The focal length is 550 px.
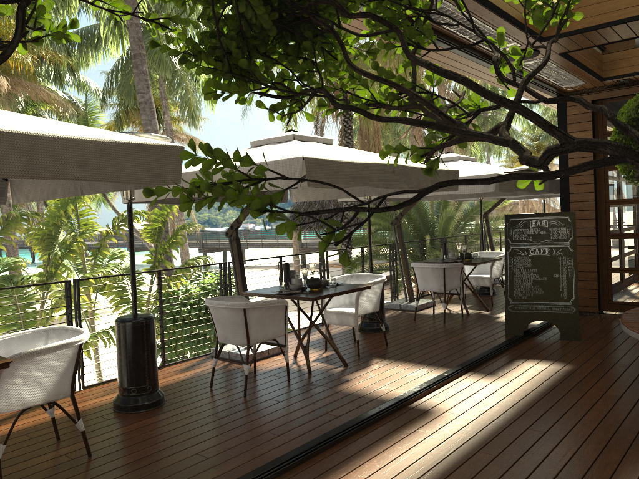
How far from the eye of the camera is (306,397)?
4.46 meters

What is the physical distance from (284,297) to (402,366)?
4.30 feet

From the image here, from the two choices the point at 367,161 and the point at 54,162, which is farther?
the point at 367,161

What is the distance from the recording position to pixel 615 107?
23.7ft

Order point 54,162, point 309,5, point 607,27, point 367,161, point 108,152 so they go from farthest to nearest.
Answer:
point 607,27 → point 367,161 → point 108,152 → point 54,162 → point 309,5

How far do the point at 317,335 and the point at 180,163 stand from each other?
4.21 metres

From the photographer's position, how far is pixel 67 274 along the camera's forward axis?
36.1ft

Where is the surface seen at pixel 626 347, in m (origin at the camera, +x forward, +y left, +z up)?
(5.59, -3.10, -1.20)

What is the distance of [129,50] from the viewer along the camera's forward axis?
24.3 metres

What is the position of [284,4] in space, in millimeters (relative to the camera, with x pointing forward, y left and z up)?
(1050, 67, 427)

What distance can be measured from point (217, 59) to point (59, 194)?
3.41 m

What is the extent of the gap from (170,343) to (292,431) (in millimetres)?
8376

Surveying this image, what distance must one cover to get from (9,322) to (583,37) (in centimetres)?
928

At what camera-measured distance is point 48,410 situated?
3703 mm

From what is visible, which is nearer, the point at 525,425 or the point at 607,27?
the point at 525,425

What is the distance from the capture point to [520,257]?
21.0 feet

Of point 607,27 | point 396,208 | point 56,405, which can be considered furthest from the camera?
point 607,27

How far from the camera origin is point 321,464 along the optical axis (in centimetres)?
323

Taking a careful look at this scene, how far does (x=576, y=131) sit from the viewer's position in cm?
741

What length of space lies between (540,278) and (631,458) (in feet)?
10.8

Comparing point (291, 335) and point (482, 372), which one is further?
point (291, 335)

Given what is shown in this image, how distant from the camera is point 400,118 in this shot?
32.1 inches

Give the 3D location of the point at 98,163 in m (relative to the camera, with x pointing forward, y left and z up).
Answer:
(2.65, 1.06, 0.31)
